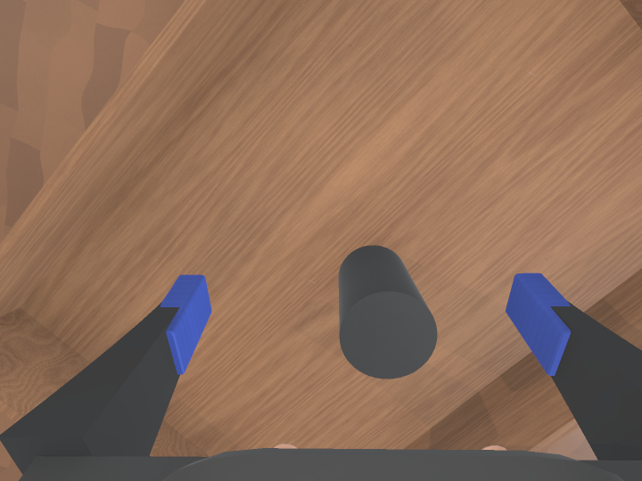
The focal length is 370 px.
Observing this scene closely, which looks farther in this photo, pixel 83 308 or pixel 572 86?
pixel 83 308

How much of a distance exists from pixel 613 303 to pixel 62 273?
0.231m

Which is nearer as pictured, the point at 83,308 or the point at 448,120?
the point at 448,120

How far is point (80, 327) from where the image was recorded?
168mm

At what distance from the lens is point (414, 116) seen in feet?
0.457

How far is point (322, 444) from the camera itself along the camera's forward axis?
0.179m

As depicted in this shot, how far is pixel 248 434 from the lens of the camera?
17.9 centimetres

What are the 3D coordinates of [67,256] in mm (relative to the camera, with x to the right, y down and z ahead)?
(-109, 7, 159)

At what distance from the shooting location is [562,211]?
14.6 cm

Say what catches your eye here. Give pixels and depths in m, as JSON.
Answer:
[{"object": "cylinder", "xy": [382, 315], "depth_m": 0.107}, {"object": "tray", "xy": [326, 174], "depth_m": 0.146}]

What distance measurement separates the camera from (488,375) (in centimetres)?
16.6

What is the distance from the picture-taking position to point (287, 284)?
0.159 meters

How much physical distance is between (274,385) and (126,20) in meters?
0.161

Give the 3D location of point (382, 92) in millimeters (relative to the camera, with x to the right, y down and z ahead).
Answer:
(23, -55, 138)

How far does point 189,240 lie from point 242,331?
1.84 inches

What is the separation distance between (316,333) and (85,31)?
150 mm

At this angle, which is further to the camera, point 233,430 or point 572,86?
point 233,430

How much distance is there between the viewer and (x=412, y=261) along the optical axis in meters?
0.154
